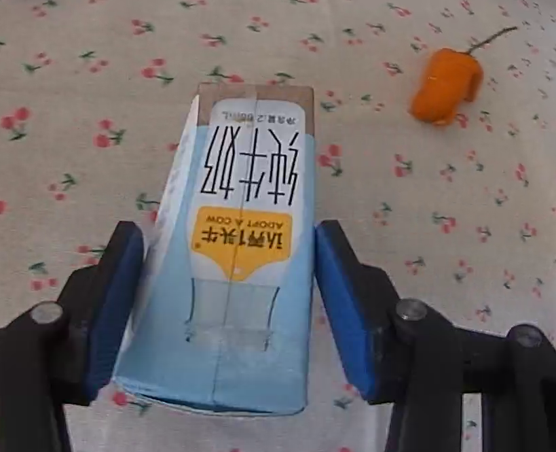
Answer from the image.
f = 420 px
**Question:** How far apart are the counter located at (245, 26) and the orange pepper located at (445, 87) in real space, point to point?
**Answer:** It's about 120 millimeters.

**Question:** what depth is the counter located at (245, 26) at
**Answer:** The counter located at (245, 26) sits about 211 millimeters away.

**Question:** Is the pale blue milk carton located at (231, 264) further away from the camera than the orange pepper located at (445, 87)?
**Answer:** no

**Question:** The spot at pixel (322, 414) further away than the spot at pixel (362, 5)?
**Answer:** no

